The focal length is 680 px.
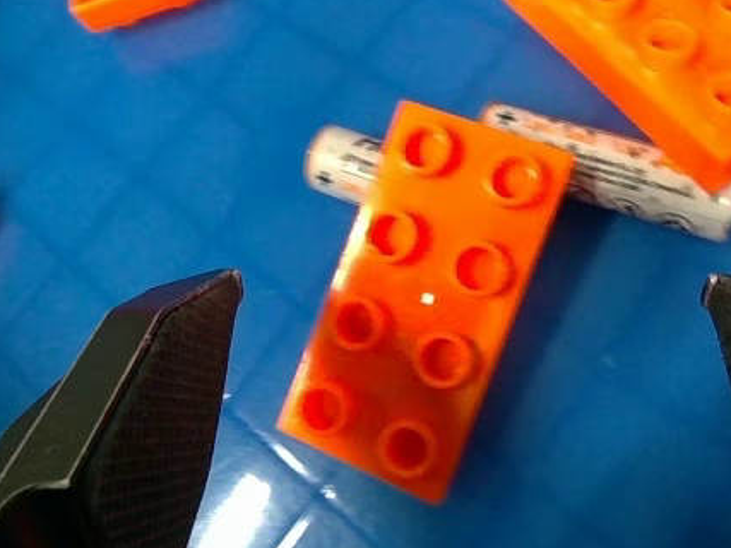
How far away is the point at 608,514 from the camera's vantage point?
11.0 centimetres

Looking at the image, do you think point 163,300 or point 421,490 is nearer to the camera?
point 163,300

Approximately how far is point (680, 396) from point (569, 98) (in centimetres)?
6.0

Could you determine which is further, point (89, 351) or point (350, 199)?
point (350, 199)

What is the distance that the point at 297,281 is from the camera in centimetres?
13.5

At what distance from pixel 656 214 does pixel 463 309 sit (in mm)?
40

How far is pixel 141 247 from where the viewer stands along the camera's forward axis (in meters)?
0.146

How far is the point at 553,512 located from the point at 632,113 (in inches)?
2.81

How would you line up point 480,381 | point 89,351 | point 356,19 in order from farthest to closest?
point 356,19
point 480,381
point 89,351

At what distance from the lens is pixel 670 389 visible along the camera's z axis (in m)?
0.113

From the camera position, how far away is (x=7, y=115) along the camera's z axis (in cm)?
16.6

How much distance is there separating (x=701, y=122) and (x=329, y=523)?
93 mm

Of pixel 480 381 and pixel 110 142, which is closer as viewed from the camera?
pixel 480 381

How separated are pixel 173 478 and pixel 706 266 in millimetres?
94

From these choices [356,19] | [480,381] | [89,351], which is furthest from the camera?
[356,19]

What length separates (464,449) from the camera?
117 millimetres

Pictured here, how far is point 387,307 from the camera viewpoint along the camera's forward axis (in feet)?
0.369

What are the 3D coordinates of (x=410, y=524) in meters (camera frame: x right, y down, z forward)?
(0.008, 0.043, 0.116)

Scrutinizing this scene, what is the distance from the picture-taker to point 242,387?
5.15 inches

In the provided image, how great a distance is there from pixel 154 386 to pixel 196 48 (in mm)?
111

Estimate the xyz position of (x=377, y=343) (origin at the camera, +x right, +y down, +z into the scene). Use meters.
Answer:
(0.002, 0.011, 0.112)

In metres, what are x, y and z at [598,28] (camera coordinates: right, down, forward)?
(0.043, -0.045, 0.122)

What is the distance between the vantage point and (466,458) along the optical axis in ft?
0.384
